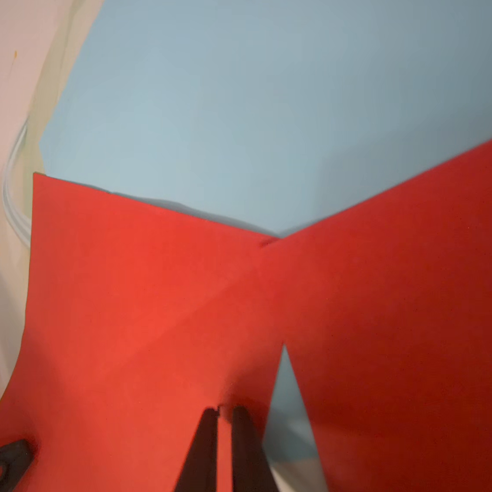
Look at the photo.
Figure out the distance from the fingertips to the red paper at pixel column 456, row 308.
(A) 1.6 cm
(B) 14.7 cm
(C) 7.1 cm
(D) 3.4 cm
(C) 7.1 cm
